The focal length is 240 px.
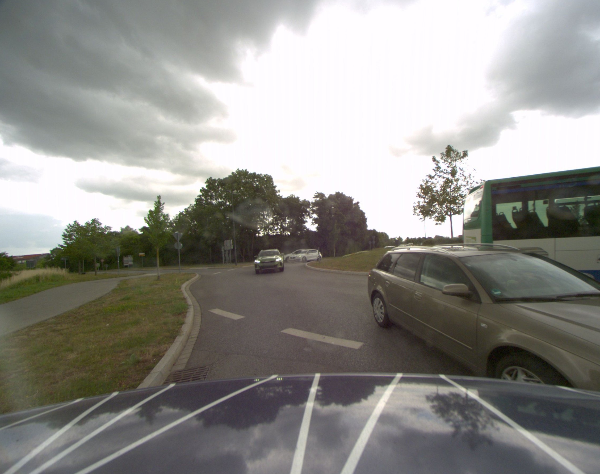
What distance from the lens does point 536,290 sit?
2.47 metres

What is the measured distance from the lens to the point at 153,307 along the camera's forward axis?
24.6 ft

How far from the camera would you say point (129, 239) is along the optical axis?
226 ft

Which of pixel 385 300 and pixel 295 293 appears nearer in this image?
pixel 385 300

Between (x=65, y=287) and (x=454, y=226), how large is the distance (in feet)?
72.8

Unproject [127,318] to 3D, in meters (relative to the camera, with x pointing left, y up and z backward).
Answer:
(4.38, -2.10, -6.44)

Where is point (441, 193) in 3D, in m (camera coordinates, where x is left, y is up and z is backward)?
(-11.15, 3.37, -18.35)

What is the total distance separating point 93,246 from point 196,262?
75.1ft

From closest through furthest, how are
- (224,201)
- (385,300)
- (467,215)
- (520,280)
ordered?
(520,280) → (385,300) → (467,215) → (224,201)

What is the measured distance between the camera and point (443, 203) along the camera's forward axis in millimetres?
17504

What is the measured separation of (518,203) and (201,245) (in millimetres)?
49360

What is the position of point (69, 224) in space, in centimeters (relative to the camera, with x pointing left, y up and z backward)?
(2699, 136, -3090)

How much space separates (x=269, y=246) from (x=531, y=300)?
1725 inches

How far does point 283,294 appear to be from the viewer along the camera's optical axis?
28.1 ft

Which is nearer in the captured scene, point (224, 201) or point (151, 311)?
point (151, 311)

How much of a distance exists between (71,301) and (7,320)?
107 inches

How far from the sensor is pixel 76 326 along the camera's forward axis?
240 inches

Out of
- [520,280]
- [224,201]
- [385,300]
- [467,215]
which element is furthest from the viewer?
[224,201]

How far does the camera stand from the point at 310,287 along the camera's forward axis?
379 inches

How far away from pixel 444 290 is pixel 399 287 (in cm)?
86

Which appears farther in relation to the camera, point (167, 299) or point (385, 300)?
point (167, 299)

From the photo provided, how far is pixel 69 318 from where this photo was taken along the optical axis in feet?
22.6

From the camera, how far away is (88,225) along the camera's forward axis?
27.2 metres
